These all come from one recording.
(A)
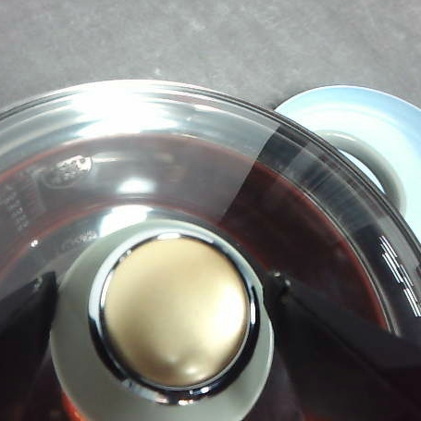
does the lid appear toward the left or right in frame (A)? left
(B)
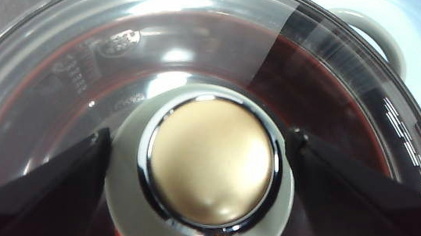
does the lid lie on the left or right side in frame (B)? left
